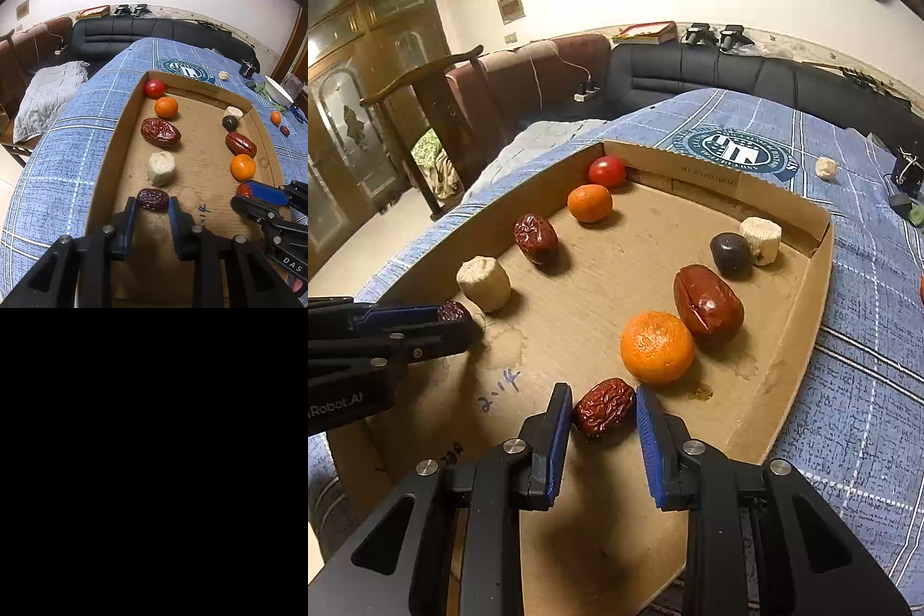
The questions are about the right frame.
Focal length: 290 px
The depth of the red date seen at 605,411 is one hundred twelve millimetres.
